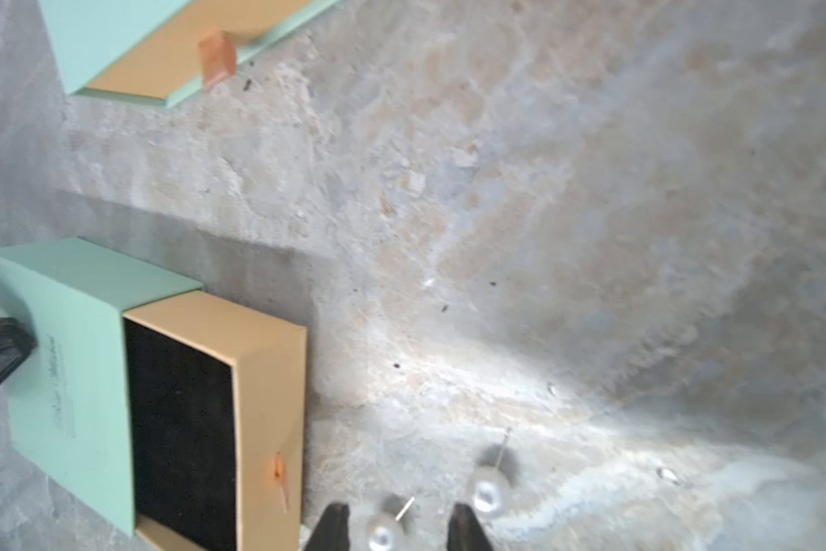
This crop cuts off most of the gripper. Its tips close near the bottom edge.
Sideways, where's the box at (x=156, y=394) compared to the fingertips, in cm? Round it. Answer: left by 9
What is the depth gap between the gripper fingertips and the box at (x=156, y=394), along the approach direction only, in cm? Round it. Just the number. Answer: 7
